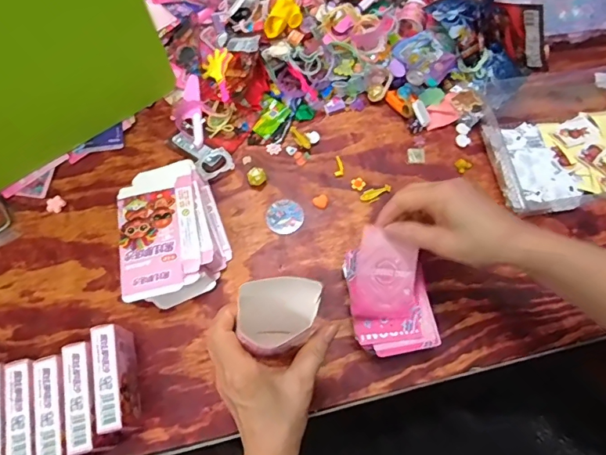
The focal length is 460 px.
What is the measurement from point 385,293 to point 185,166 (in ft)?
0.878

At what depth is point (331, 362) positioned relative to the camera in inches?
19.05

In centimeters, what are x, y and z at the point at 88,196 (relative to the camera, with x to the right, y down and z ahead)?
(-25.8, -3.7, 55.5)

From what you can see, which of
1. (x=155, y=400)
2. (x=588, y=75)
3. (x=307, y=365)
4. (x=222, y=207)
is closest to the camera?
(x=307, y=365)

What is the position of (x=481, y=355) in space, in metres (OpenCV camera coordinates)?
(0.182, 0.131, 0.476)

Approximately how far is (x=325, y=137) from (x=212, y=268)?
0.701ft

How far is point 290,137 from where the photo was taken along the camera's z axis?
57.9 cm

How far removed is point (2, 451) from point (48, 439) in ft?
0.129

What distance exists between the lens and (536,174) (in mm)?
546

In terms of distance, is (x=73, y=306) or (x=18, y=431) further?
(x=73, y=306)

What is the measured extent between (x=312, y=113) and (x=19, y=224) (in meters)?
0.381

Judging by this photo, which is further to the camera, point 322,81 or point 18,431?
point 322,81

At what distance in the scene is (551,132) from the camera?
1.858ft

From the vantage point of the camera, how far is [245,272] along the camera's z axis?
1.693 ft

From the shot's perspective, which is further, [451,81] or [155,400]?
[451,81]

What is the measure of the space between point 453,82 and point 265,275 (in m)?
0.349

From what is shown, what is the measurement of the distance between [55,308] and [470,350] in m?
0.448

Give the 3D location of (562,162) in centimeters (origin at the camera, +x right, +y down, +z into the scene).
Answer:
(31.0, -7.8, 55.2)

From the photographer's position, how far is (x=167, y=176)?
1.729 feet

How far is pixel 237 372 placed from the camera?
14.34 inches

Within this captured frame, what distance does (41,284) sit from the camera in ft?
1.715

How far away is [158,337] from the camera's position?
1.621 ft

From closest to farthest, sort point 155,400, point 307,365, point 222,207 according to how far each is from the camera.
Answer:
1. point 307,365
2. point 155,400
3. point 222,207
